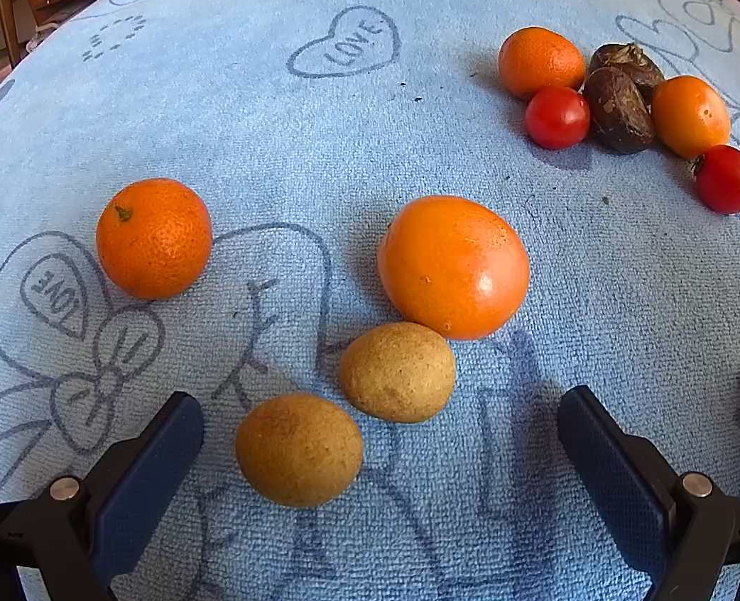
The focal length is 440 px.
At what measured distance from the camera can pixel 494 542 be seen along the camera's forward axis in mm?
91

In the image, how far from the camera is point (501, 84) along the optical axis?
0.610ft

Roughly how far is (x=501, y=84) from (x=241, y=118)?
0.407 feet

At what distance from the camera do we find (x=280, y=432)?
87mm

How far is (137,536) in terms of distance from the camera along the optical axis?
0.227ft

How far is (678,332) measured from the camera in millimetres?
117

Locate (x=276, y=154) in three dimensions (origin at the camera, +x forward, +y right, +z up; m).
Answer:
(0.165, -0.038, 0.058)

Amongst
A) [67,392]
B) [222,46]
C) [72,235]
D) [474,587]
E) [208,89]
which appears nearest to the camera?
[474,587]

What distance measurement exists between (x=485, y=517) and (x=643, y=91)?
200mm

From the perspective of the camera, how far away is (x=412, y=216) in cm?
11.0

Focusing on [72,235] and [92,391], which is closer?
[92,391]

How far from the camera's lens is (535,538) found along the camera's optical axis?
91 millimetres

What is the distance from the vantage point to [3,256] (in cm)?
14.5

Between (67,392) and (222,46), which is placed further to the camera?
(222,46)

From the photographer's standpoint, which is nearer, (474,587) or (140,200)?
(474,587)

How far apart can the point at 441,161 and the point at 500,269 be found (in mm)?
72

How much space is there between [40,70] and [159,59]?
0.126 meters

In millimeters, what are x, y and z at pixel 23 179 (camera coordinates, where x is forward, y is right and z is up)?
(170, -184, 59)

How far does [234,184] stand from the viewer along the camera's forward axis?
0.519ft

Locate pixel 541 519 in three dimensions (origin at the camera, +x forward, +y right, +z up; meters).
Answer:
(0.093, 0.042, -0.055)

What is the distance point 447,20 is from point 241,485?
10.13 inches

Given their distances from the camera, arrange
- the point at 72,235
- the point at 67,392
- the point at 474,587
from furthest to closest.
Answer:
the point at 72,235, the point at 67,392, the point at 474,587

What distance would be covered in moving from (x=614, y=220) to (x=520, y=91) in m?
0.073
